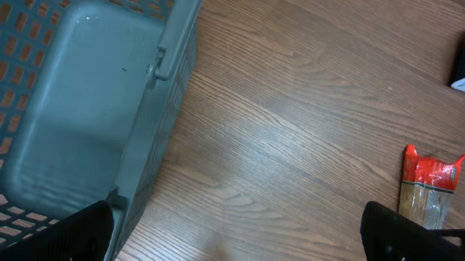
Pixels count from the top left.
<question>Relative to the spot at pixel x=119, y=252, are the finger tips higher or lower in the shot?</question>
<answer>In the shot, the finger tips appear higher than the spot at pixel x=119, y=252.</answer>
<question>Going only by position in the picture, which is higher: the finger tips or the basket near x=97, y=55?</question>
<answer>The basket near x=97, y=55 is higher in the picture.</answer>
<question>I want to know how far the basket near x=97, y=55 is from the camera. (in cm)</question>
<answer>About 41.2 cm.</answer>
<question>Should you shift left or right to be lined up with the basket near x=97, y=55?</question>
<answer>Hmm, left.</answer>
